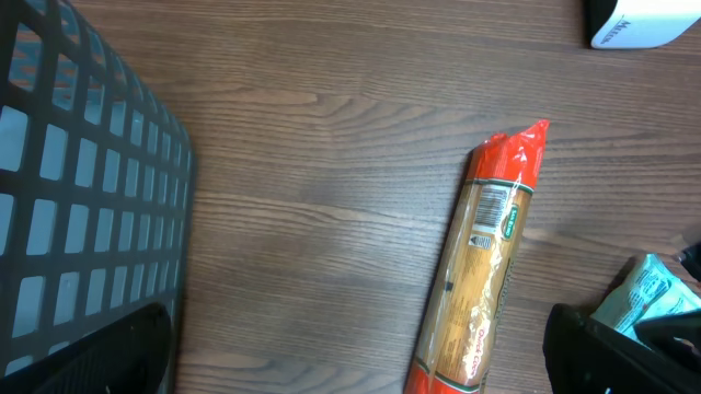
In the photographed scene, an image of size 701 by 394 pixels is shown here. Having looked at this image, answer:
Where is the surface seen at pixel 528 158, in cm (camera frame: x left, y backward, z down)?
(-15.8, -31.7, -3.6)

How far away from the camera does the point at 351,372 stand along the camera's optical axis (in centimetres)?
35.2

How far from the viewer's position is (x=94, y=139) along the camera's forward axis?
19.7 cm

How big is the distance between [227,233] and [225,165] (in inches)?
2.85

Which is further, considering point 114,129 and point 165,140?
point 165,140

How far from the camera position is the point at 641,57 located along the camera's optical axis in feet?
1.292

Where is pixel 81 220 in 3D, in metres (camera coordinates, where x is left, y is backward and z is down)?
(0.146, -0.190, 0.012)

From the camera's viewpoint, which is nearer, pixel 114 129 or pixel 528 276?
pixel 114 129

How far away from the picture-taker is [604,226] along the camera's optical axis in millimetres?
369

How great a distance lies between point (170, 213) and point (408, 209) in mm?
225

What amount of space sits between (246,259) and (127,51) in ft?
0.897

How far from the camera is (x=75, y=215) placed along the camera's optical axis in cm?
18.4

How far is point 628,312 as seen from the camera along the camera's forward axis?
32.6 centimetres

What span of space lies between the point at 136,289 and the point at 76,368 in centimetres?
21.9

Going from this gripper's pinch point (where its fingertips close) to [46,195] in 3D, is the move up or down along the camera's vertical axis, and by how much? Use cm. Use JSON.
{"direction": "up", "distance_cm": 3.5}

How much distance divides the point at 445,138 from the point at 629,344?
1.081 feet

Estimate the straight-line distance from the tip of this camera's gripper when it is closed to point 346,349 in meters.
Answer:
0.285

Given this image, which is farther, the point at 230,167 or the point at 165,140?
the point at 230,167

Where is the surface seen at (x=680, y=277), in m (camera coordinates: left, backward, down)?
(-0.337, -0.361, 0.081)

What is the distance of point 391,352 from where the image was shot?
35.4cm

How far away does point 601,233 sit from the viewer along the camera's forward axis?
0.368 m

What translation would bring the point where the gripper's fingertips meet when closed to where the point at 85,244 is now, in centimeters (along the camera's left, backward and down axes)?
(14.6, -9.9, -0.8)

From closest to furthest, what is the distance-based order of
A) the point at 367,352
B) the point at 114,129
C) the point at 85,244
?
the point at 85,244
the point at 114,129
the point at 367,352

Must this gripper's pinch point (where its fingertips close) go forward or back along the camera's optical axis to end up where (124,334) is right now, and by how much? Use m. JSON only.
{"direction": "back", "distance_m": 0.020}

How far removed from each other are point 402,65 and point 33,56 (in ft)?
1.055

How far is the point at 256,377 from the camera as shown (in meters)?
0.352

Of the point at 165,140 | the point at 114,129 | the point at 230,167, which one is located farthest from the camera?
the point at 230,167
